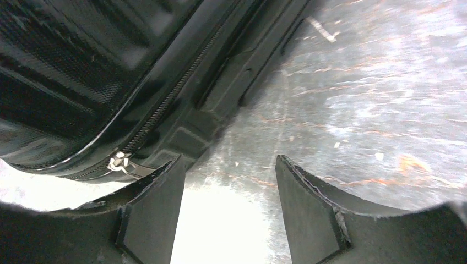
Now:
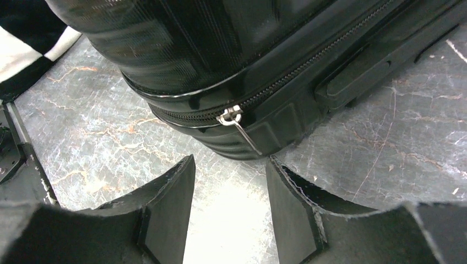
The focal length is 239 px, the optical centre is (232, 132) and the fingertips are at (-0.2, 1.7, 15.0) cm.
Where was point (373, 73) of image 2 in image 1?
[240, 80]
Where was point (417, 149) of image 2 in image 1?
[307, 118]
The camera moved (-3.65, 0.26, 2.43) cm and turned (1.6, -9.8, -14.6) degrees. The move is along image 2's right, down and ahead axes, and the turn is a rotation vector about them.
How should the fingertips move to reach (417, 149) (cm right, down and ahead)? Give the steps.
Match in image 1: (307, 118)
Lens distortion: small
Without the rotation = (307, 118) rotated by (-1.6, 9.8, 14.6) degrees = (355, 150)
Parallax in x = 355 - 417 = -62 px
Pixels from centre = 355 - 232 = 123 px
Depth = (focal length * move right - pixels from centre * move ahead) / parallax = (239 * (-3.65) - 123 * 2.43) / (-62) = (-872.35 - 298.89) / (-62) = -1171.24 / (-62) = 18.9 cm
Right of the camera: about 14.9 cm
Down from the camera: about 1.3 cm
Offset = (right, down, depth) - fingertips = (14.9, 1.3, 18.9) - (-0.2, 1.7, 15.0) = (15.1, -0.4, 3.9) cm
Would the fingertips close on that exact spot? no
